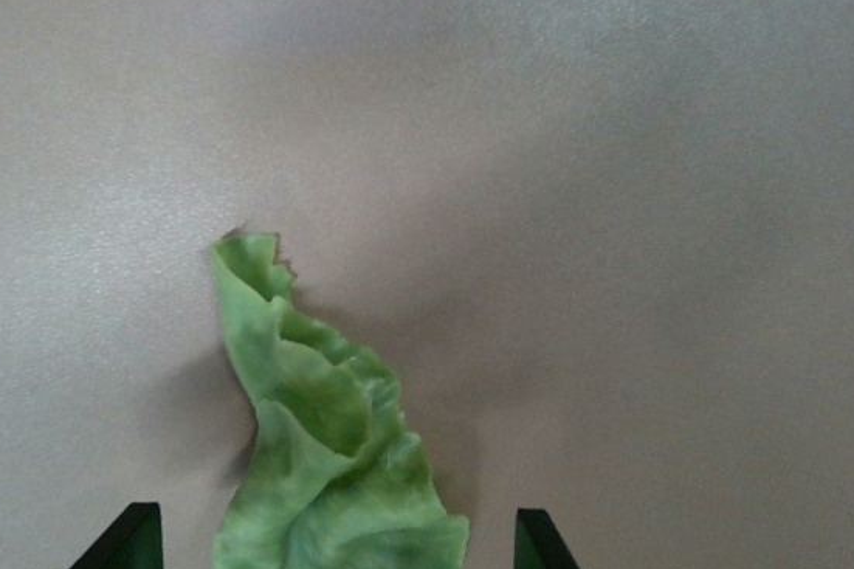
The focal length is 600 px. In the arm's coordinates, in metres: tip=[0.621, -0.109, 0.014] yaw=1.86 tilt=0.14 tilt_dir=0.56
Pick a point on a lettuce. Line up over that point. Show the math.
Lettuce: at (332, 513)
Going straight down, the gripper lands at: (339, 529)
Error right in the image: about -0.002 m
Error up in the image: about 0.004 m
Image right, in the arm's axes = (cos(yaw), sin(yaw)) = (cos(1.86), sin(1.86)) = (-0.285, 0.958)
Image up, in the arm's axes = (-sin(yaw), cos(yaw)) = (-0.958, -0.285)
Move = error right * image right + error up * image up = -0.002 * (-0.285, 0.958) + 0.004 * (-0.958, -0.285) = (-0.003, -0.003) m
Goal = tip + move = (0.621, -0.109) + (-0.003, -0.003) = (0.618, -0.112) m
Length of the move = sqrt((-0.003)^2 + (-0.003)^2) = 0.004 m
Lined up to begin with (within 0.02 m)? 0.004 < 0.02, so yes
